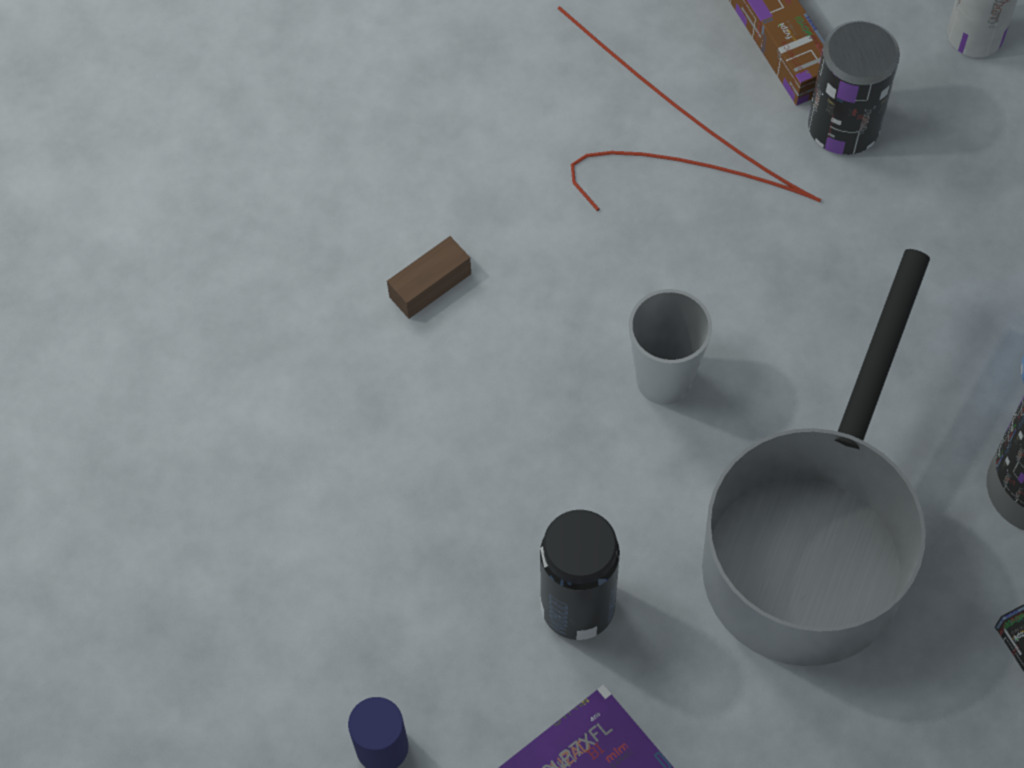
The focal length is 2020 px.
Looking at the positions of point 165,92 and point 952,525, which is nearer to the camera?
point 952,525

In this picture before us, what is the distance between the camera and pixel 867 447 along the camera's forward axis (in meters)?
1.608

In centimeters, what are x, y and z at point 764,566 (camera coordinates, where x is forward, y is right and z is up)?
(166.2, 20.7, -15.0)

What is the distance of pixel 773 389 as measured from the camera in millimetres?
1736

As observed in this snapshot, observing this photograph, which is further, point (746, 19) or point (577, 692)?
point (746, 19)

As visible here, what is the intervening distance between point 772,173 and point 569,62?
22.0 cm

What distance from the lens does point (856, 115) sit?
5.812 ft

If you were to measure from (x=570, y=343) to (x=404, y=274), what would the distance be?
0.156 m

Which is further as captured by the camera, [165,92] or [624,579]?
[165,92]

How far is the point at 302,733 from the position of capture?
161.2cm

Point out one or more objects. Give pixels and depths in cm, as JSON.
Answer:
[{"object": "pot", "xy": [819, 522], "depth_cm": 167.8}, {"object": "cup", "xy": [668, 337], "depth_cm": 172.1}]

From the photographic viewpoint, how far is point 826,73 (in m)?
1.746

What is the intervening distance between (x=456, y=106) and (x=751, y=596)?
1.770 feet

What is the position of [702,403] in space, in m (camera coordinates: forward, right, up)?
(1.731, 0.163, -0.017)

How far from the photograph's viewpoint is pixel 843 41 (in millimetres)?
1742

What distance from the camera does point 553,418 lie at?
1.727 meters

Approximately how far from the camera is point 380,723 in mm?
1547

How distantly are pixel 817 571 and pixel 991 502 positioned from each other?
16.2 cm
